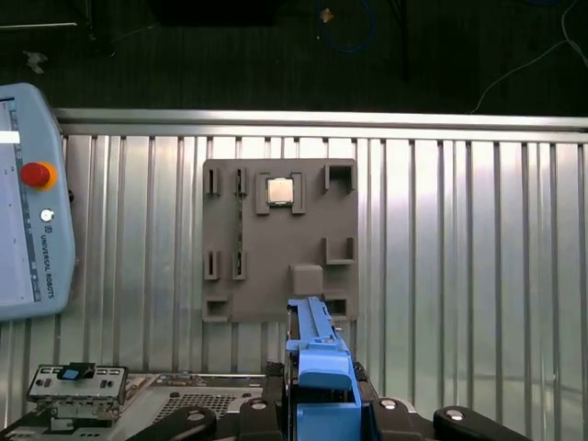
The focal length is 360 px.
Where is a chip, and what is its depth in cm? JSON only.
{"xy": [280, 189], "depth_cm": 47.2}
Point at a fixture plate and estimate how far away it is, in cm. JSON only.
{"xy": [280, 240], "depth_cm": 48.1}
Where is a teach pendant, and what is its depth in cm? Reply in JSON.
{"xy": [28, 202], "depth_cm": 45.1}
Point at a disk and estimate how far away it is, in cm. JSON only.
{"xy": [318, 355], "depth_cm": 12.7}
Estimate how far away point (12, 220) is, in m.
0.454
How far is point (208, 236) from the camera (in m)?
0.482
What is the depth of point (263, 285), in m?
0.479
